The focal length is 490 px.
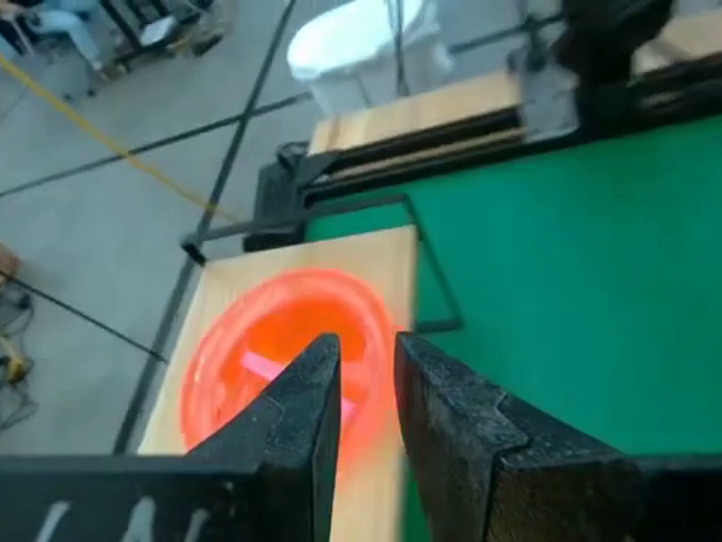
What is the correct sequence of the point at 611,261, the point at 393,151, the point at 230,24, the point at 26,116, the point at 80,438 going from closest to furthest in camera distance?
the point at 611,261
the point at 393,151
the point at 80,438
the point at 230,24
the point at 26,116

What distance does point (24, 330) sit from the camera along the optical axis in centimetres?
201.1

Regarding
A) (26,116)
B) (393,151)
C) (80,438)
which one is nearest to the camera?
(393,151)

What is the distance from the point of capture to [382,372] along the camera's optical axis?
28.2 cm

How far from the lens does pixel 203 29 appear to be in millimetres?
3061

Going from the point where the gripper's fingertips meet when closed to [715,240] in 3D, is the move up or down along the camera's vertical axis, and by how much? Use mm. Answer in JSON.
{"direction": "up", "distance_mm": 44}

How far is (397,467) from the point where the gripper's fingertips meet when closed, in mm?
166

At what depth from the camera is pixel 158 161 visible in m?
2.397

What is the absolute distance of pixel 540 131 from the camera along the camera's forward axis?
0.518 meters

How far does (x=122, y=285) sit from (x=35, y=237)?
3.189ft

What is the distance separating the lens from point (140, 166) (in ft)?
7.916

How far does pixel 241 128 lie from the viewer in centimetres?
222.8

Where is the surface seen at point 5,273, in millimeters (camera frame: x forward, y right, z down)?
(2280, -1773, 11)

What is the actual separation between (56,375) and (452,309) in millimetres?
1841

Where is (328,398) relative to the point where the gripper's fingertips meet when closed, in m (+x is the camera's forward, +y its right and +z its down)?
(-0.035, -0.007, 0.000)

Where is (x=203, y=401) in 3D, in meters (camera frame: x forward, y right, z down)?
(0.309, -0.103, 0.085)

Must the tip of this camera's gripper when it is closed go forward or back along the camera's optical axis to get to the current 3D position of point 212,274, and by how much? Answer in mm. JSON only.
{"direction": "forward", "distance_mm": 286}

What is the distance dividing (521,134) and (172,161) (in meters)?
2.168

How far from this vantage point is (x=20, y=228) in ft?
8.526

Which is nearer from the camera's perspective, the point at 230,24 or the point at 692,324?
the point at 692,324

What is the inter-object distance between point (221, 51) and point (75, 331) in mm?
1803

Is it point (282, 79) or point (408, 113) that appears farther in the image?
point (282, 79)

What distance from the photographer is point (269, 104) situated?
2.274 meters

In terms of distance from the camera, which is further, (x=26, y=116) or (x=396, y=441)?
(x=26, y=116)

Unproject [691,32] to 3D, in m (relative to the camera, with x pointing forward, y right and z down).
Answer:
(0.514, 0.331, -0.240)

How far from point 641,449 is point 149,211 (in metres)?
2.187

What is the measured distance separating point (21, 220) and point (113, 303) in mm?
1295
